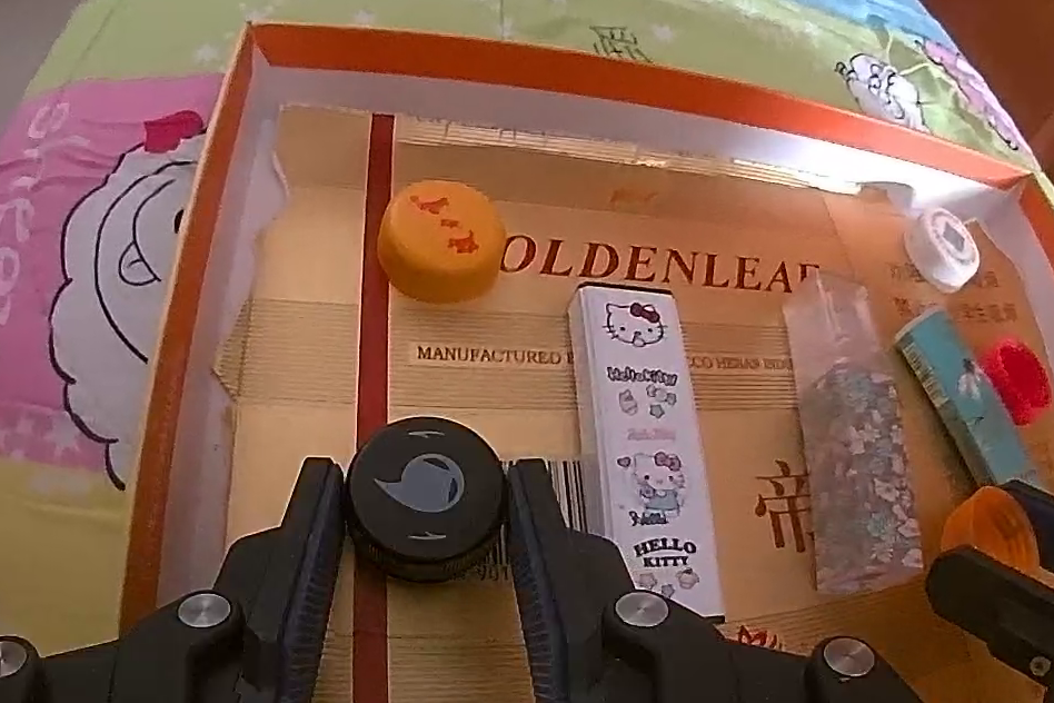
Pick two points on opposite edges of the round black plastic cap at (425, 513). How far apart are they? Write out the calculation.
True span ≈ 3.0 cm
Edges: (425, 417), (425, 581)
Span in the image = 581 - 417 = 164 px
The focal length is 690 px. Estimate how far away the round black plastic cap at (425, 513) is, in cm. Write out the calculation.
Depth = focal length * true span / span in the image = 690 * 3.0 / 164 = 12.6 cm
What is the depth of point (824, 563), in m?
0.129
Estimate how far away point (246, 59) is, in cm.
16.2
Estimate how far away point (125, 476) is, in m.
0.129
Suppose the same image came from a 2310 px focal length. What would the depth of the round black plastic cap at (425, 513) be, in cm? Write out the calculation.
Depth = focal length * true span / span in the image = 2310 * 3.0 / 164 = 42.3 cm
